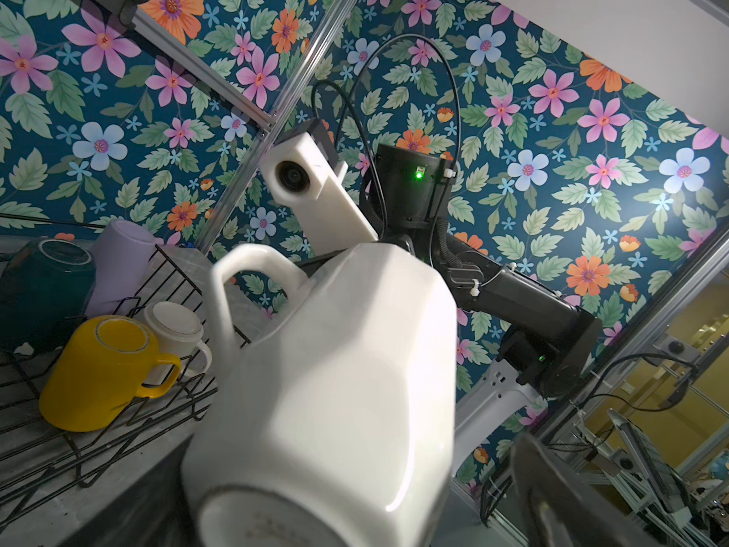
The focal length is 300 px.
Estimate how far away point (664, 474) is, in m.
0.663
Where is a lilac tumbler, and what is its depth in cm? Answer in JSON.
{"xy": [123, 249], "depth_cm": 43.3}
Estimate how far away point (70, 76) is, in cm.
47.5
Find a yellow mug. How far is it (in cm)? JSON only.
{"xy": [108, 359], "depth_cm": 30.9}
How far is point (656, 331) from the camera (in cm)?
65.8
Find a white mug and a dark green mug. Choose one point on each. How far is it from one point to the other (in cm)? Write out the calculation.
White mug: pixel (171, 322), depth ≈ 42.8 cm
Dark green mug: pixel (35, 304), depth ≈ 33.6 cm
Offset in the image plane ≈ 10.0 cm
Depth offset = 42.8 − 33.6 = 9.2 cm
Distance = √(offset in the image plane² + depth offset²) = √(10.0² + 9.2²) = 13.6 cm
